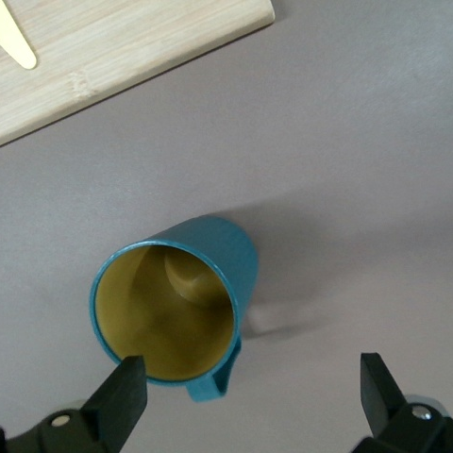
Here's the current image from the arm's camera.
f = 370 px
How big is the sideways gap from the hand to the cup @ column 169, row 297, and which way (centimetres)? 6.7 cm left
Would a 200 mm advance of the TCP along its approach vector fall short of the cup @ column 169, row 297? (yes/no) No
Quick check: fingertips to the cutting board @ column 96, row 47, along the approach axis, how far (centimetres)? 9.6 cm
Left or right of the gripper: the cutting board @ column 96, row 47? Left
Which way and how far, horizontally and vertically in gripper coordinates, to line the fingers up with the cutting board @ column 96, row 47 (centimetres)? 10.8 cm left; 16.9 cm up
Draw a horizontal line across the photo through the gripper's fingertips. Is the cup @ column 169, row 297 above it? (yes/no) Yes
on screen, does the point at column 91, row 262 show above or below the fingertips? Above
